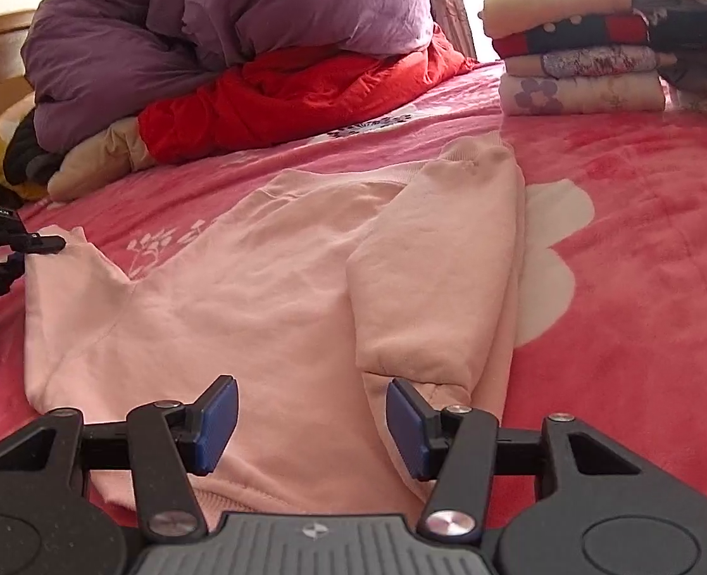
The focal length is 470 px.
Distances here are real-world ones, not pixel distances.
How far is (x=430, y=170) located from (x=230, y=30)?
1.669 ft

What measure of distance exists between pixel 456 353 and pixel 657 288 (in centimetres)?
12.4

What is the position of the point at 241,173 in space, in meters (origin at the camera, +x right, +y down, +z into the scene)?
(-0.127, -0.130, 0.517)

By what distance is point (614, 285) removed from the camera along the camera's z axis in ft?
0.71

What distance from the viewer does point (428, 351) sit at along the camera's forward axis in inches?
6.91

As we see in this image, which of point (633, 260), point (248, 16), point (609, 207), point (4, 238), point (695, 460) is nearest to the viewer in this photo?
point (695, 460)

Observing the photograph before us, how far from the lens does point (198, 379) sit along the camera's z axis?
0.23 m

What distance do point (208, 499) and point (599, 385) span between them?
162 mm

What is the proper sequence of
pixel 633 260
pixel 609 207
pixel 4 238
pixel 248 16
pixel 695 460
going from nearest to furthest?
pixel 695 460 → pixel 633 260 → pixel 609 207 → pixel 4 238 → pixel 248 16

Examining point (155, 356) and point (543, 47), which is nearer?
point (155, 356)

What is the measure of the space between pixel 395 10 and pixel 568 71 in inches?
13.80

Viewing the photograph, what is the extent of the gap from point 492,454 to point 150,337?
0.24 m

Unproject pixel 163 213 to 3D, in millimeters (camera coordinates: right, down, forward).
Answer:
(-211, -82, 493)

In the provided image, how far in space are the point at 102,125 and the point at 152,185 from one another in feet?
0.73

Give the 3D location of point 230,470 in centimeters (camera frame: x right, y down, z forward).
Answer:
(-4.7, 7.3, 17.3)

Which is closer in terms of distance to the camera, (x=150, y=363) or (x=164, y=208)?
(x=150, y=363)

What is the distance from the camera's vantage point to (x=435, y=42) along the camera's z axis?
2.911 feet

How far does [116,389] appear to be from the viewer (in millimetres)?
231

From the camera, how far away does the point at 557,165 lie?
347mm

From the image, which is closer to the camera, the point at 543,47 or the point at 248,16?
the point at 543,47

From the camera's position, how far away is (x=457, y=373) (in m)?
0.17

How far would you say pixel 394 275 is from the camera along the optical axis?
0.23 metres

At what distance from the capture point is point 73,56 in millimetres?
653
